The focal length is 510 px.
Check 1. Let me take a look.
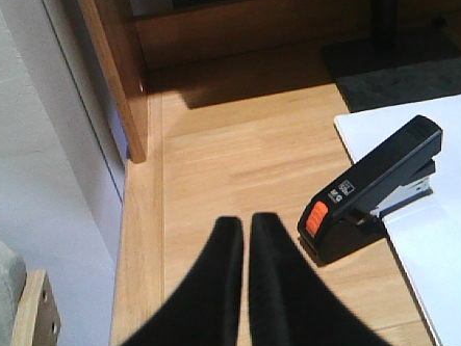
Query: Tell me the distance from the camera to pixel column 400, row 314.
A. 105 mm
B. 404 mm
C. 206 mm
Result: B
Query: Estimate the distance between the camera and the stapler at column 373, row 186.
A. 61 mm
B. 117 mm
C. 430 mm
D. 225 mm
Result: C
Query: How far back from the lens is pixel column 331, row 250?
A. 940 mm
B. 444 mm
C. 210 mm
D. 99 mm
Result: B
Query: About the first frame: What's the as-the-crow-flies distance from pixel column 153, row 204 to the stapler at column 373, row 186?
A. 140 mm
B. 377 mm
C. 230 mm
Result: C
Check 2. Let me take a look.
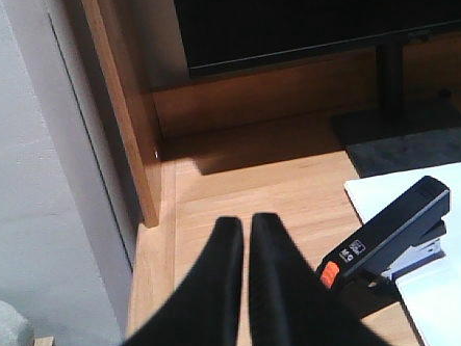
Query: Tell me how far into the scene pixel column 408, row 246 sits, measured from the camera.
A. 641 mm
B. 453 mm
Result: B
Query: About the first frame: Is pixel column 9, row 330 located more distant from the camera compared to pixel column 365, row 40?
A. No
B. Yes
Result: A
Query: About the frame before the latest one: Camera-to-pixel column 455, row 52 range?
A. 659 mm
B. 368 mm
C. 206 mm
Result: A
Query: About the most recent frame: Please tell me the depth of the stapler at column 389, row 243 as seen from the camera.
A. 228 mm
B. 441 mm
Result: B
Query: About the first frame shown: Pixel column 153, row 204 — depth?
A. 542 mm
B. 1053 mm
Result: A
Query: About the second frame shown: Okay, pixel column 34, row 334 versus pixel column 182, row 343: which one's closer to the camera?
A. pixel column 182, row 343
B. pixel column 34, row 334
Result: A
